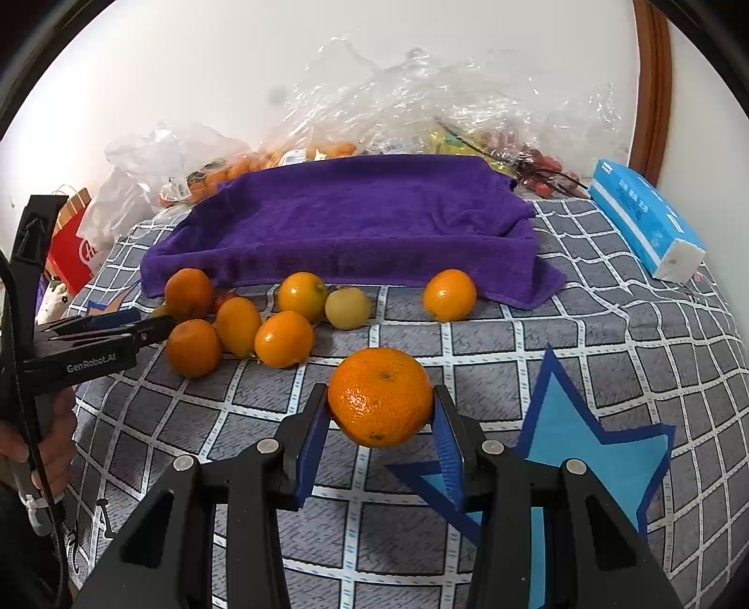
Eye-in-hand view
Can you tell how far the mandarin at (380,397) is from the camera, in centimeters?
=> I'd estimate 9.7 cm.
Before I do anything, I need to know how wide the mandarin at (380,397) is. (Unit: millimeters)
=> Somewhere near 39 mm.
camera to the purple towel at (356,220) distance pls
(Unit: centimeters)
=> 27.4 cm from the camera.
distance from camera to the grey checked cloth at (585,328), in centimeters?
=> Looks like 14.4 cm.
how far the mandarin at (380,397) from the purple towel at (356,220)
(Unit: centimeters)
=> Somewhere around 21.7 cm.
